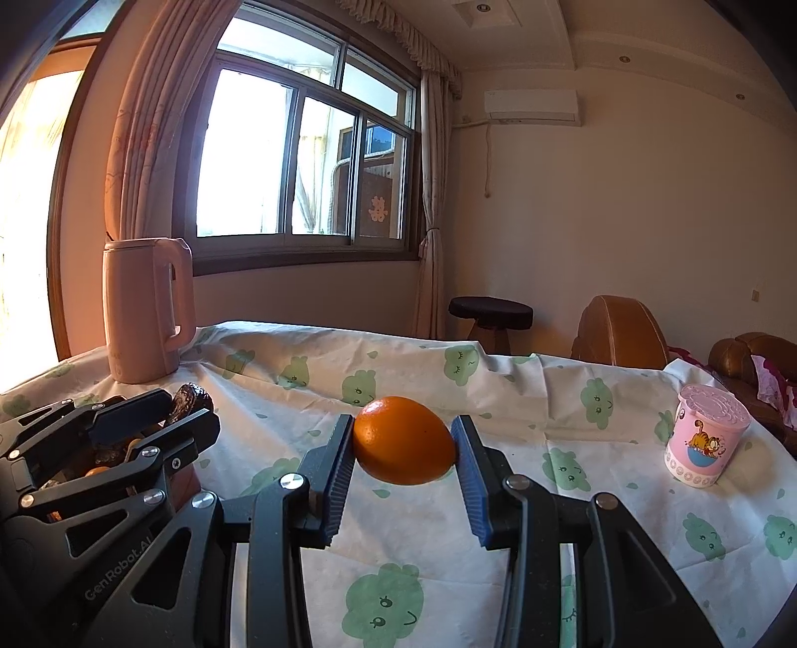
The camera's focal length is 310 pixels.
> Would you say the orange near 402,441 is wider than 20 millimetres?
Yes
